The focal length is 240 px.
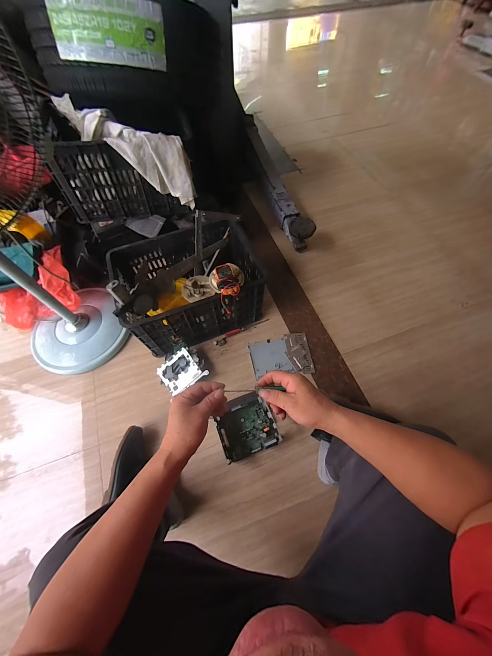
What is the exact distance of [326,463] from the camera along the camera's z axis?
2.393 feet

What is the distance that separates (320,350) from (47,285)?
3.653ft

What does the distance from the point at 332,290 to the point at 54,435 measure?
1254mm

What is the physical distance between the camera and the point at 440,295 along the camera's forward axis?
1121mm

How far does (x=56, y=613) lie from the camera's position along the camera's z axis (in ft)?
0.841

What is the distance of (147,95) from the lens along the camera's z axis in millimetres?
840

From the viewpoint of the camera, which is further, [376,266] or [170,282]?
[376,266]

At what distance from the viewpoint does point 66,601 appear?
0.263 metres

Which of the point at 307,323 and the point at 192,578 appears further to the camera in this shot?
the point at 307,323

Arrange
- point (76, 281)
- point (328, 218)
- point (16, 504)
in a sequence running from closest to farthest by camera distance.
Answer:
point (16, 504), point (76, 281), point (328, 218)

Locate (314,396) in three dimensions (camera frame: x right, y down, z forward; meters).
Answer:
(0.106, 0.106, 0.376)

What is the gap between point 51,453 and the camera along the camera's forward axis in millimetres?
834

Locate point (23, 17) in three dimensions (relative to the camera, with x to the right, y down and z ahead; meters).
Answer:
(-0.776, -1.083, 0.840)

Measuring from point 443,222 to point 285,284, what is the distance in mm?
941

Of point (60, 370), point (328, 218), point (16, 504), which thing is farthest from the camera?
point (328, 218)

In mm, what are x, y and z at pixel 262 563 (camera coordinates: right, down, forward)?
(48, 670, 685)

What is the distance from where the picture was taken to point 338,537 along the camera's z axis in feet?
1.461

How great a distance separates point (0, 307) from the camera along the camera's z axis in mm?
979

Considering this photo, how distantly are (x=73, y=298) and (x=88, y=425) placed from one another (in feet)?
1.666

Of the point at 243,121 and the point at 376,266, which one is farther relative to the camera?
the point at 243,121

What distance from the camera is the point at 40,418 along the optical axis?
867mm

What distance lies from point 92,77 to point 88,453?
1249 millimetres

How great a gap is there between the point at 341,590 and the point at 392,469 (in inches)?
10.15
